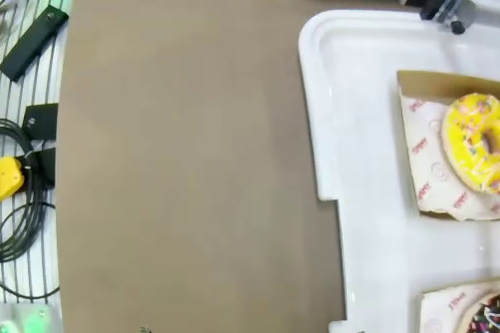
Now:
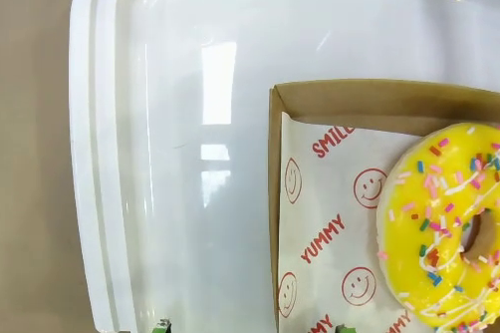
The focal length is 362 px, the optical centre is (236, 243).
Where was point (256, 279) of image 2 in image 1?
[393, 172]
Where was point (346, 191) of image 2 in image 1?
[426, 128]
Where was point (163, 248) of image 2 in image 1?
[347, 155]
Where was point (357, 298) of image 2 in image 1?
[439, 176]
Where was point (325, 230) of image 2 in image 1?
[420, 143]
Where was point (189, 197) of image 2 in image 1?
[358, 131]
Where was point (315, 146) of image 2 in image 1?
[410, 107]
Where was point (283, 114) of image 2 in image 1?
[396, 91]
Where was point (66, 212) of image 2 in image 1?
[287, 142]
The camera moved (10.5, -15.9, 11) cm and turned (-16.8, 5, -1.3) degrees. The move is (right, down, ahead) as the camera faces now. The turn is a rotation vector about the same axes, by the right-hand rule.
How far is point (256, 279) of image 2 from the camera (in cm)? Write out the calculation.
Same point in image 1: (393, 172)
Lens distortion: too large to triangulate
Depth by eye ≈ 16.3 cm
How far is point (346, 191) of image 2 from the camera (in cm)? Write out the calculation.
Same point in image 1: (426, 128)
Lens distortion: too large to triangulate
Depth by eye ≈ 14.8 cm
